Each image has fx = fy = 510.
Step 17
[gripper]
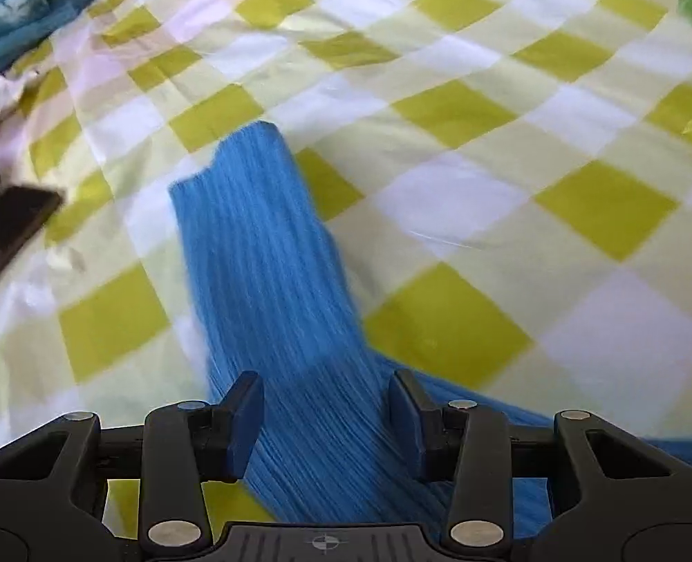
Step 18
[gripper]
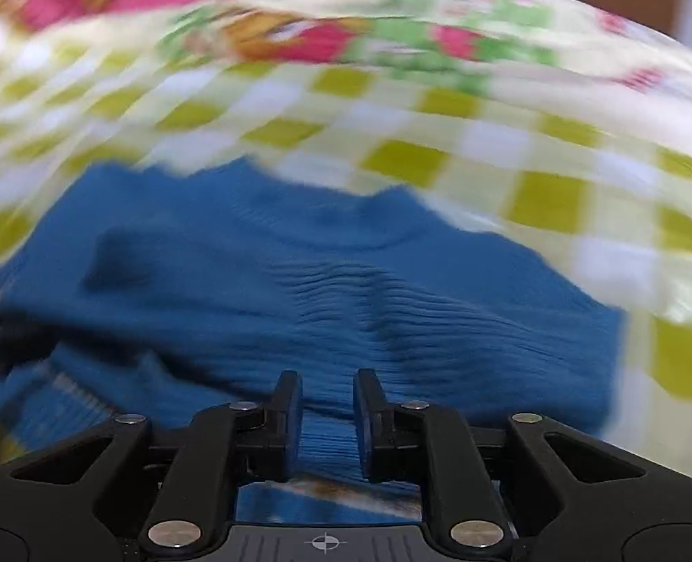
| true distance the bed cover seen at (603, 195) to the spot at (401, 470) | 32.1 cm |
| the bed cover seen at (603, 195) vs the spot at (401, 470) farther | the bed cover seen at (603, 195) |
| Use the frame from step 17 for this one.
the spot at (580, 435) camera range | 7.9 cm |
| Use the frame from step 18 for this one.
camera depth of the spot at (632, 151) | 38.1 cm |
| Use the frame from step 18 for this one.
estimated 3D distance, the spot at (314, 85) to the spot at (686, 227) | 36.8 cm |
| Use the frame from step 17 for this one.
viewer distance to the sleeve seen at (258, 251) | 21.8 cm |
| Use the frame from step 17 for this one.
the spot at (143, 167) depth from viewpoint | 30.4 cm |
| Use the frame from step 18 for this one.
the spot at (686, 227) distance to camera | 30.9 cm |
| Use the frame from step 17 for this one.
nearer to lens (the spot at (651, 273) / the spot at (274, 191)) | the spot at (651, 273) |
